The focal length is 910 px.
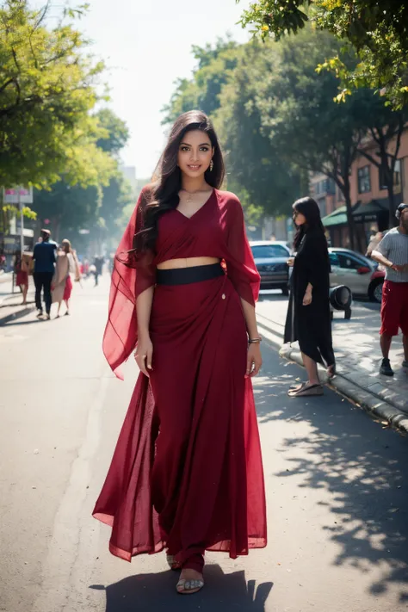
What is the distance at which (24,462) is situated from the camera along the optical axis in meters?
6.17

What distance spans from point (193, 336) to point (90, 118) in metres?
24.1

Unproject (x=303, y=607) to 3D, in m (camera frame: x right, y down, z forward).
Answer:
(0.39, 1.19, 3.58)

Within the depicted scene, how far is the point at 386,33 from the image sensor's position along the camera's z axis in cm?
860

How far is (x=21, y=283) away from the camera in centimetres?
2536

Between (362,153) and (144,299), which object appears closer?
(144,299)

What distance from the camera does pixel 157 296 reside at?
13.3 ft

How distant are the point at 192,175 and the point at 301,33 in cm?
3050

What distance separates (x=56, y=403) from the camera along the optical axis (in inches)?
340

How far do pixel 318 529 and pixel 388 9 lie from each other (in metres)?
4.12

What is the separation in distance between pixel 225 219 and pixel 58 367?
7.75m

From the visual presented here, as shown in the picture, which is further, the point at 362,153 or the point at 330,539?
the point at 362,153

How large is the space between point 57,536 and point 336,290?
692cm

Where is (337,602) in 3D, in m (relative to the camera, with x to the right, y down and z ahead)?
(0.53, 1.19, 3.62)

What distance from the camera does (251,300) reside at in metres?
4.08

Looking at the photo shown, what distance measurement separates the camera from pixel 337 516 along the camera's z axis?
4859mm

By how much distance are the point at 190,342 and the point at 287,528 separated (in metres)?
1.30

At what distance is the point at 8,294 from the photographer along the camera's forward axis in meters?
31.4

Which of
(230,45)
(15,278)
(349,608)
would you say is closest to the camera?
(349,608)

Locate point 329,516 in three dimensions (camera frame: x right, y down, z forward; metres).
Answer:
(0.67, 1.13, 4.87)

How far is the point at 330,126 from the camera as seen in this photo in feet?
108

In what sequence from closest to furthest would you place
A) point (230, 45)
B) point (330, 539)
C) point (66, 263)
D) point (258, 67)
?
point (330, 539), point (66, 263), point (258, 67), point (230, 45)
